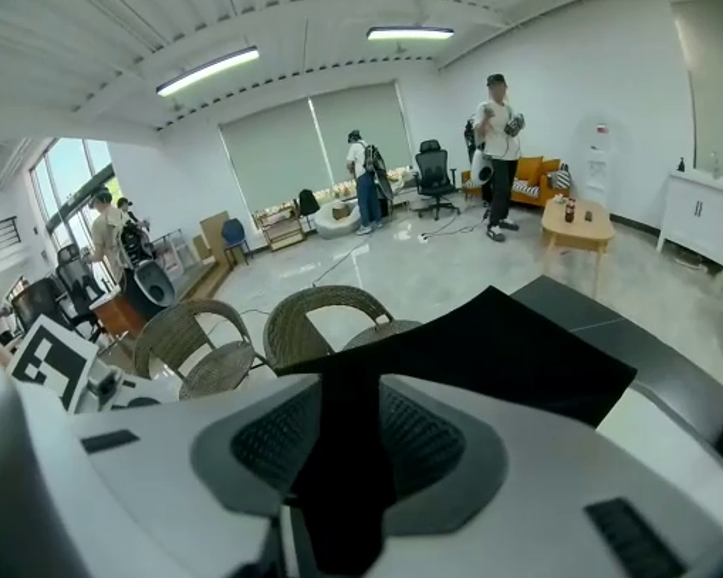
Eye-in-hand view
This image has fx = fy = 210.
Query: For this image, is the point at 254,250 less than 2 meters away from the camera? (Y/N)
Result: N
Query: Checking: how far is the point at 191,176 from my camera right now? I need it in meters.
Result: It's 2.917 meters away.
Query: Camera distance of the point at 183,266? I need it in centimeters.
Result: The depth is 326.0 centimeters.
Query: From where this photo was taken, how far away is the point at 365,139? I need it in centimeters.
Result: Roughly 364.7 centimeters.
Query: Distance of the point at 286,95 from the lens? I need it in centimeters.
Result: Roughly 279.1 centimeters.
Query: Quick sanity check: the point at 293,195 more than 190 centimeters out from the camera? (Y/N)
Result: Y
